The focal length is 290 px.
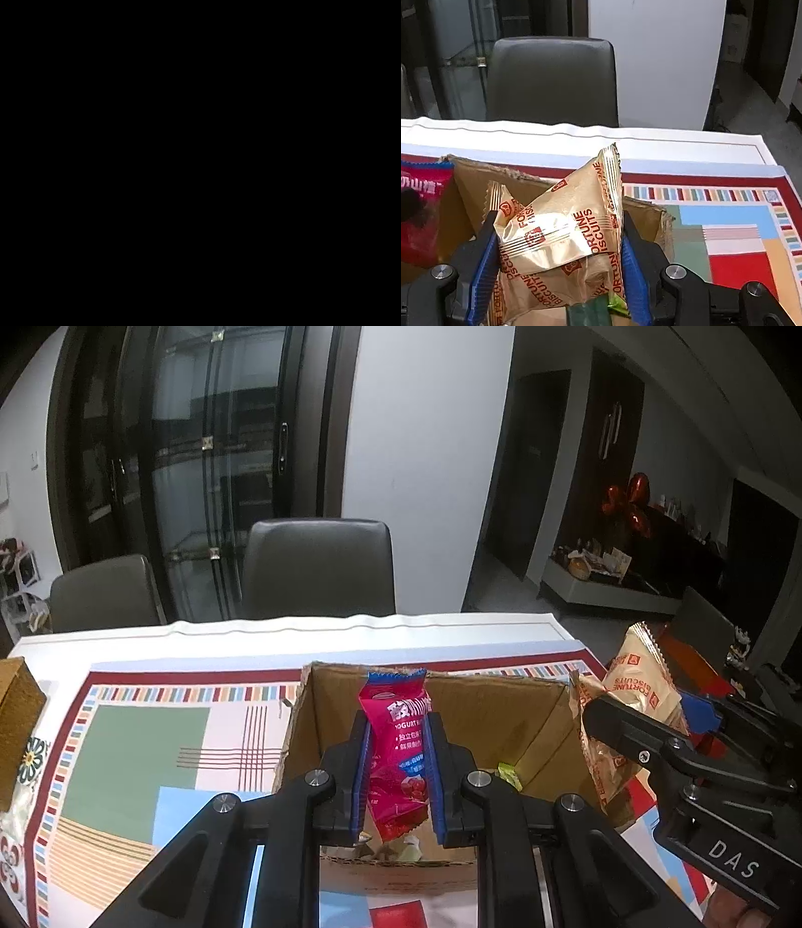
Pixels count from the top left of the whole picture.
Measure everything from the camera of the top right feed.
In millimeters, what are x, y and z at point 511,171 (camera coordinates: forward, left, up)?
(263, 85, -9)

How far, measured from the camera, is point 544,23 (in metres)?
1.21

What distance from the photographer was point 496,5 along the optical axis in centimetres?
116.5

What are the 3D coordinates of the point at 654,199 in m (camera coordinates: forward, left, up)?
(0.451, -0.086, -0.058)

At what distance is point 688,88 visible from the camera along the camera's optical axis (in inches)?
50.09

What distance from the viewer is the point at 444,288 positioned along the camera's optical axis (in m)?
0.07

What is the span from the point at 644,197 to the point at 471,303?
1.319 feet

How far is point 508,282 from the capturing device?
10.2cm

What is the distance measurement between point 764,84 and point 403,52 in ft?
10.46

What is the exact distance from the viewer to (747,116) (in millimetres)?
2125

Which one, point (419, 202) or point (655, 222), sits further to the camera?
point (655, 222)

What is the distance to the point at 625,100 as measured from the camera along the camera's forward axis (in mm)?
1337

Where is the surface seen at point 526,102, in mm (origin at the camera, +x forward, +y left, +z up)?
(800, 218, 177)

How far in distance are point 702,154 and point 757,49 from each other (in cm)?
296.3

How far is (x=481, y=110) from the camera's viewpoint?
158.3 cm

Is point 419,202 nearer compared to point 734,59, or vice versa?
point 419,202

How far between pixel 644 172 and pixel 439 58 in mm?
1459

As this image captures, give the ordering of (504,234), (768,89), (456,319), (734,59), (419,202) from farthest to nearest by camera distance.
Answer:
(734,59)
(768,89)
(419,202)
(504,234)
(456,319)

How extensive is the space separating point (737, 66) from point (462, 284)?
3.62m

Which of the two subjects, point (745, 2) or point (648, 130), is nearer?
point (648, 130)

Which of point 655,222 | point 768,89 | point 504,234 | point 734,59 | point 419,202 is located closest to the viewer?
point 504,234

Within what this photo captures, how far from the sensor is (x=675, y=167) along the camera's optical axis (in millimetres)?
509

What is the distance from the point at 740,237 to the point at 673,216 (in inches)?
4.45
